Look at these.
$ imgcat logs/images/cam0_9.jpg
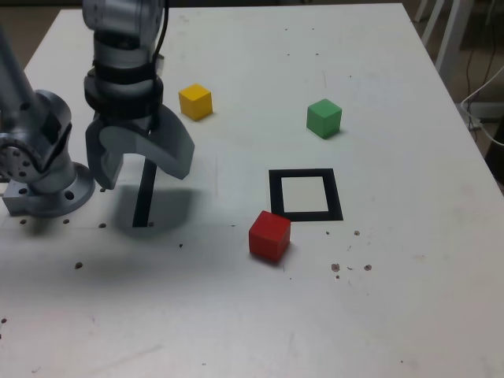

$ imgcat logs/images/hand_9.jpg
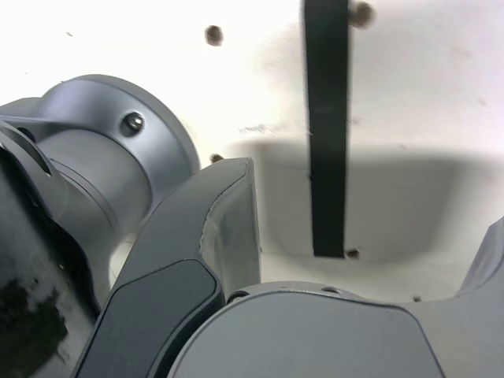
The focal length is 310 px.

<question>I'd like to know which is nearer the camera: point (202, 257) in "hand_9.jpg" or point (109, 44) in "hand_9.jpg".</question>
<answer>point (202, 257) in "hand_9.jpg"</answer>
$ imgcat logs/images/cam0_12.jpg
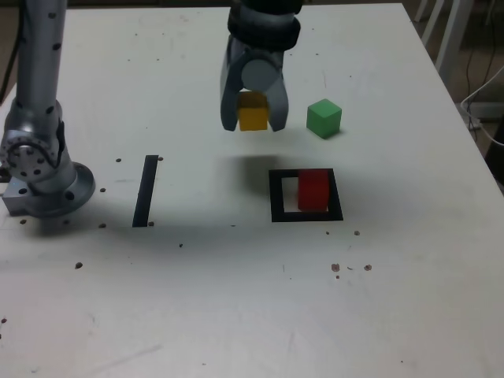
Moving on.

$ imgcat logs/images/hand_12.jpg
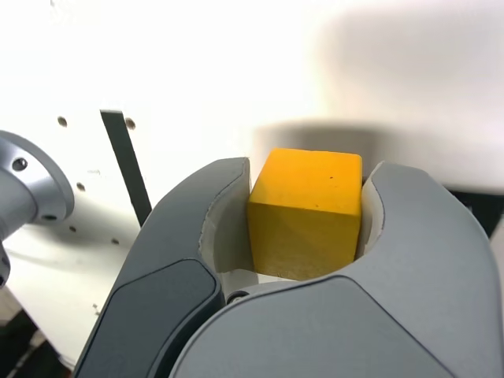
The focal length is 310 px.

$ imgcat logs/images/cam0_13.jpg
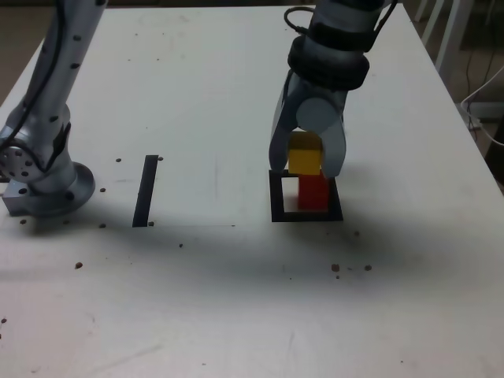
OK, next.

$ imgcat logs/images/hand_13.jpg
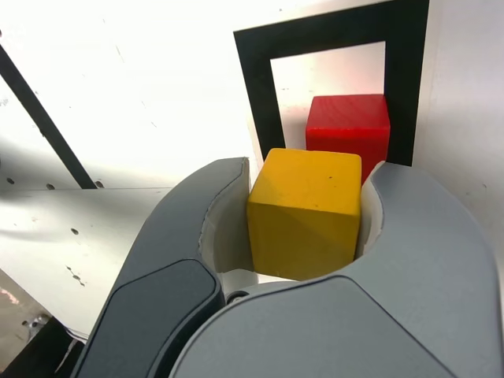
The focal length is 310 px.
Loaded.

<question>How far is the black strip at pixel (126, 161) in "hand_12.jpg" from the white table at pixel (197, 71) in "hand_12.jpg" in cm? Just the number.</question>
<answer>10.6</answer>
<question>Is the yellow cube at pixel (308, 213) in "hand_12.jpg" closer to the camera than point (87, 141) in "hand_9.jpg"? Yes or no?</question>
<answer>yes</answer>
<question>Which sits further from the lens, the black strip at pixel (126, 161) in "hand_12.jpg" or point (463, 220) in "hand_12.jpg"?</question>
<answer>black strip at pixel (126, 161) in "hand_12.jpg"</answer>
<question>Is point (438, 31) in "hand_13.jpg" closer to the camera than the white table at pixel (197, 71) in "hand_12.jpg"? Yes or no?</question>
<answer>yes</answer>
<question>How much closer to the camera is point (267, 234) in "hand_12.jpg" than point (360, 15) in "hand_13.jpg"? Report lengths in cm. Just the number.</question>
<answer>4.1</answer>
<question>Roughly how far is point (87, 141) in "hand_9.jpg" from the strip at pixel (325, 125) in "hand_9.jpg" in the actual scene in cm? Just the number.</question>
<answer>11.9</answer>
